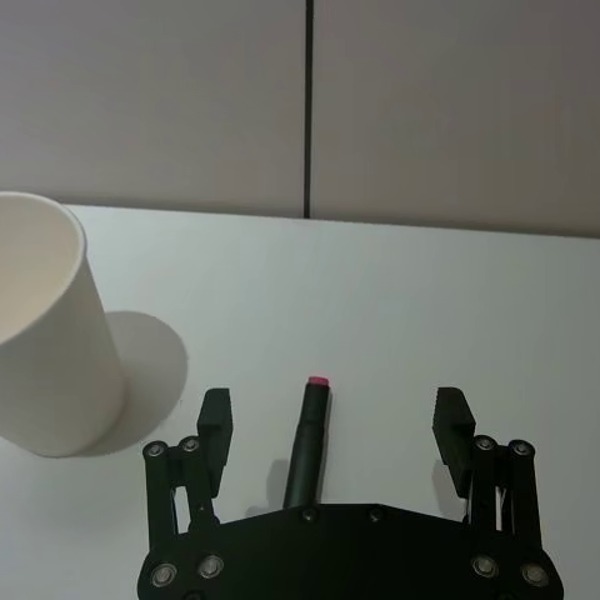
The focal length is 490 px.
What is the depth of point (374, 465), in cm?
25.0
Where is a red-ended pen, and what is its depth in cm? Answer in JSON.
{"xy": [308, 438], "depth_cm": 24.4}
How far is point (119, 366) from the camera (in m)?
0.251
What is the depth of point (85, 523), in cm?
23.1
